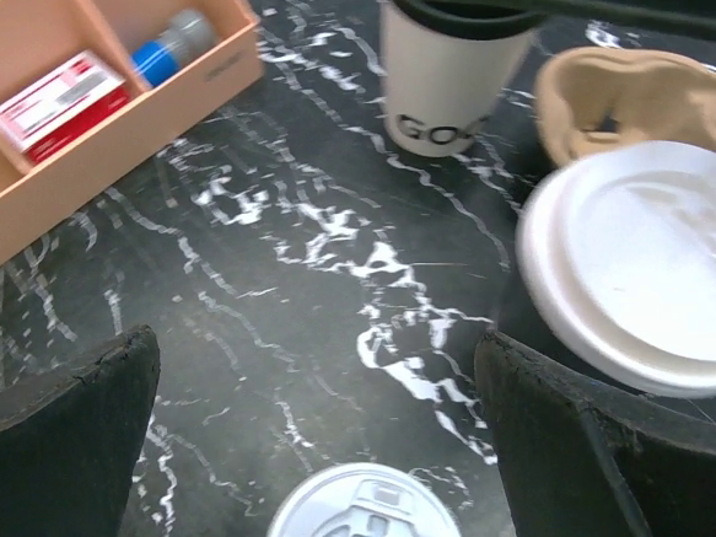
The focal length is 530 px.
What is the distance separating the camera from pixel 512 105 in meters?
0.36

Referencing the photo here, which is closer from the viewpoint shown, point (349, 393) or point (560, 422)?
point (560, 422)

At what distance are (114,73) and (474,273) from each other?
0.24 metres

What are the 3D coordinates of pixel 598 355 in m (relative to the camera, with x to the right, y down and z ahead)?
(0.075, 0.027, 0.170)

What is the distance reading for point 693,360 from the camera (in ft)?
0.53

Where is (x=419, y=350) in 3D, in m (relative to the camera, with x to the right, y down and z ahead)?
(0.032, 0.043, 0.282)

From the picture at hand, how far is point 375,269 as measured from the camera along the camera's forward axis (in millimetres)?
301

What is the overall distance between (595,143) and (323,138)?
0.17 meters

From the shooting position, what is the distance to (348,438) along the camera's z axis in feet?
0.85

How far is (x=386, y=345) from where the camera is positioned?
11.08 inches

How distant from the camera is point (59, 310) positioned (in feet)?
0.92

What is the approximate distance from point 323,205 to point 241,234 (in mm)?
52

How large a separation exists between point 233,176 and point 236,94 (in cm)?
6.6

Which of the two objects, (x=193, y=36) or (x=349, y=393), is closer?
(x=349, y=393)

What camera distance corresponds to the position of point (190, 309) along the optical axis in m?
0.28

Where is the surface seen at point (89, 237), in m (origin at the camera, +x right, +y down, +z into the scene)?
(-0.157, -0.018, 0.300)

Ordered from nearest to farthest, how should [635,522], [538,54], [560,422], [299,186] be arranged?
[635,522] < [560,422] < [299,186] < [538,54]

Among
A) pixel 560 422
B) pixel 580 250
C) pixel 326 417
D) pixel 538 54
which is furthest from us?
pixel 538 54

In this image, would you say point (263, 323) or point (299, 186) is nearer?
point (263, 323)

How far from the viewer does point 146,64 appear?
1.068ft

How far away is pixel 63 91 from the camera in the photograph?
29.4 cm

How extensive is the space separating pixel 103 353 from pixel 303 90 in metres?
0.28

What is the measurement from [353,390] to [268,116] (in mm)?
188
